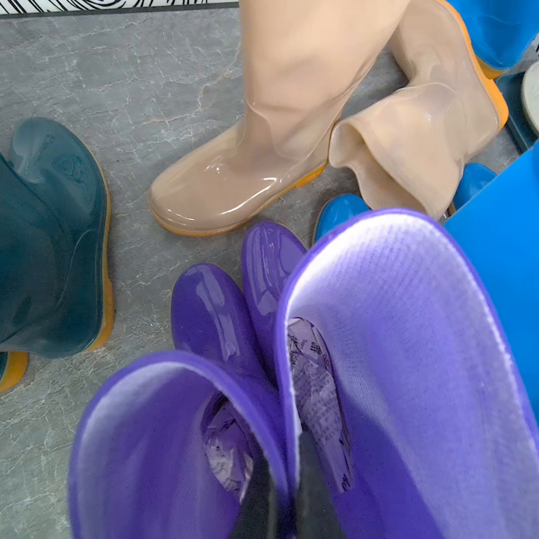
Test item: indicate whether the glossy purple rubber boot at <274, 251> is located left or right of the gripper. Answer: left
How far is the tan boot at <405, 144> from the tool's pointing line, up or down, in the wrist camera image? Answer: 5.5 centimeters up
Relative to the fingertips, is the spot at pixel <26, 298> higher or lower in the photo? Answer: higher
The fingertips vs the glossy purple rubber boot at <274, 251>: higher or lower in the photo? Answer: lower
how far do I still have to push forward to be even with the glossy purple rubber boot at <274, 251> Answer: 23.8 centimeters
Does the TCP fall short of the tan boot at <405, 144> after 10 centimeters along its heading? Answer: yes
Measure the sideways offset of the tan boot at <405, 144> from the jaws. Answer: 13.5 centimeters to the right
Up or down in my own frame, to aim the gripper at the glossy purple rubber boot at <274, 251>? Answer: down
